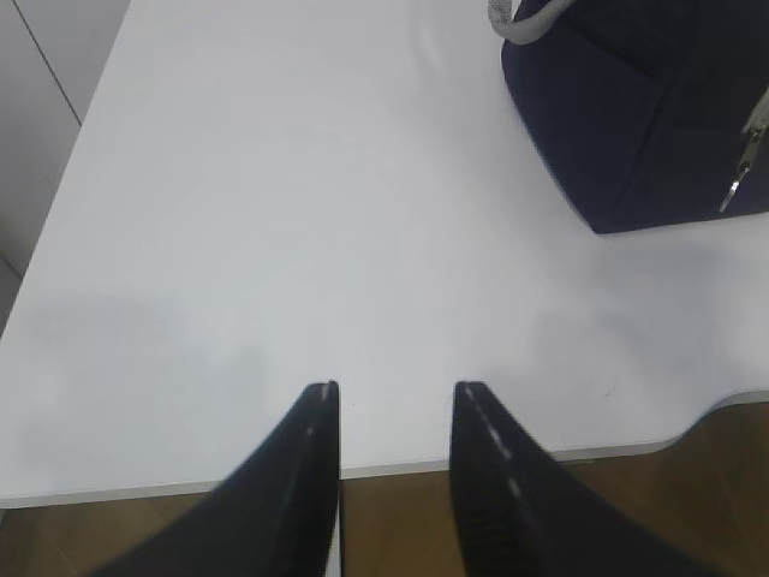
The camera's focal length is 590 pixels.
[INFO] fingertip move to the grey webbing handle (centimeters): right by 8.7 / up by 7.8 / forward by 31.1
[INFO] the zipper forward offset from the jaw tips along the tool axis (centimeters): 25.7
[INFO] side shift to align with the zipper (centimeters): right by 21.5
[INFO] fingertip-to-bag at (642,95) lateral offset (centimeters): right by 14.5
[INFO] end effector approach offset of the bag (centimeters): 25.6
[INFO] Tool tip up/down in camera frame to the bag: up
